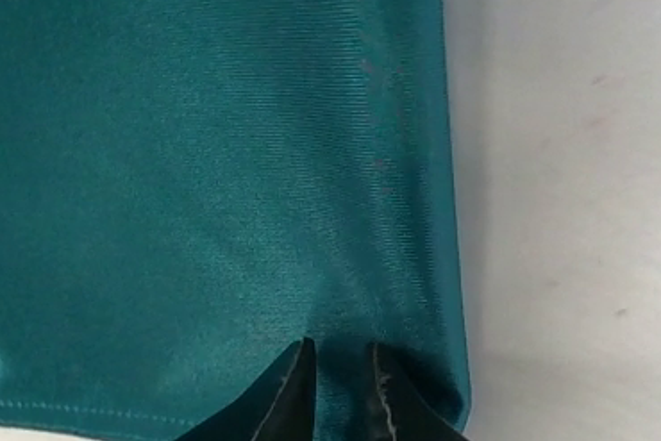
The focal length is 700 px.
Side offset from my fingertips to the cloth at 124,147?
1.8 in to the left
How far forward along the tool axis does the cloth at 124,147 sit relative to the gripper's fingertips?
about 1.3 in
